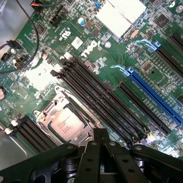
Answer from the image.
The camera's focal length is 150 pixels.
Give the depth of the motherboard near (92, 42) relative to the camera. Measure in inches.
7.8 in
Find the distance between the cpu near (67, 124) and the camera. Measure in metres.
0.220 m
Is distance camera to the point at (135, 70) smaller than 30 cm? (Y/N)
Y
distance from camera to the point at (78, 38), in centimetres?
20.1 cm
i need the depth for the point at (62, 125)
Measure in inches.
8.8 in
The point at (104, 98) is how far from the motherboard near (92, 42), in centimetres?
7.6 cm
